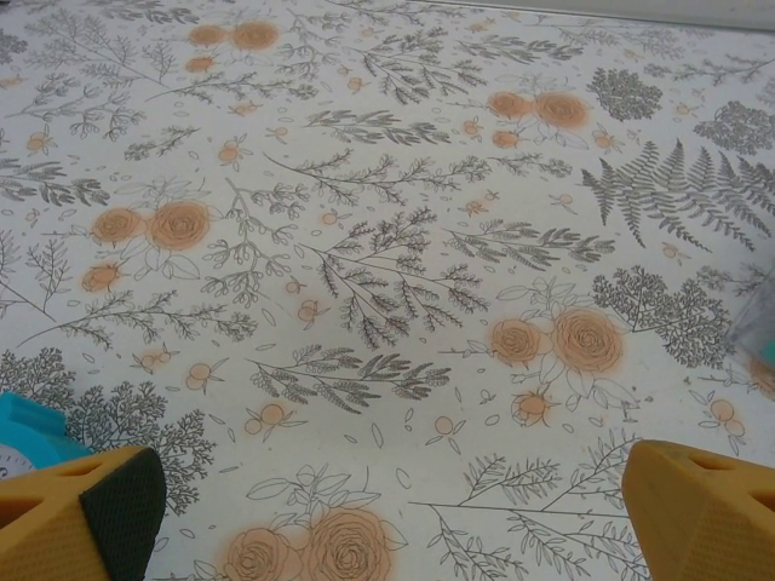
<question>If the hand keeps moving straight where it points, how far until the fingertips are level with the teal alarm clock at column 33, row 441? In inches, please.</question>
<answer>Roughly 3.3 inches ahead of the tips.</answer>
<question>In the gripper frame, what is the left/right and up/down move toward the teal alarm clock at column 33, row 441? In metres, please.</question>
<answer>It's 0.153 metres to the left and 0.073 metres down.</answer>
